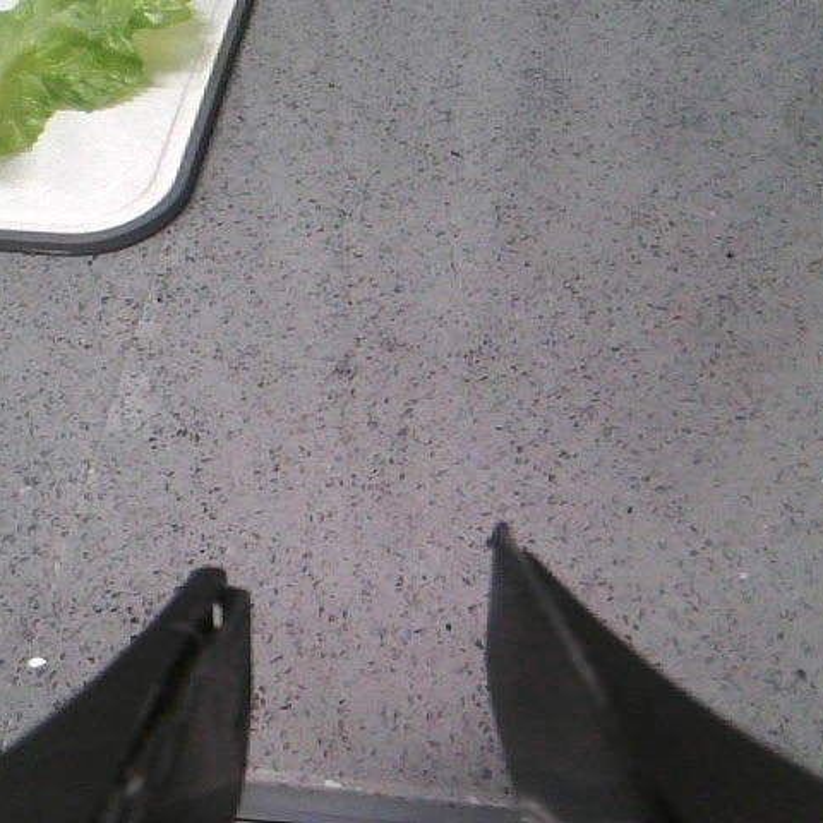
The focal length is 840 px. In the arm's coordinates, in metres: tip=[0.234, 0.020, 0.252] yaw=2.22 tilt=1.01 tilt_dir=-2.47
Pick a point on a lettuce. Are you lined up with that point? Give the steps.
Lettuce: pixel (19, 64)
Spot straight below the gripper: below the picture
Gap right in the picture ≈ -0.160 m
Gap up in the picture ≈ 0.322 m
Picture right, in the arm's axes = (cos(yaw), sin(yaw)) = (cos(2.22), sin(2.22)) = (-0.605, 0.797)
Picture up, in the arm's axes = (-sin(yaw), cos(yaw)) = (-0.797, -0.605)
Move = gap right * picture right + gap up * picture up = -0.160 * (-0.605, 0.797) + 0.322 * (-0.797, -0.605) = (-0.160, -0.322) m
New position = tip + move = (0.234, 0.020) + (-0.160, -0.322) = (0.074, -0.302) m
Length of the move = sqrt((-0.160)^2 + (-0.322)^2) = 0.360 m
Lined up (within 0.02 m)? 0.360 >= 0.02, so no
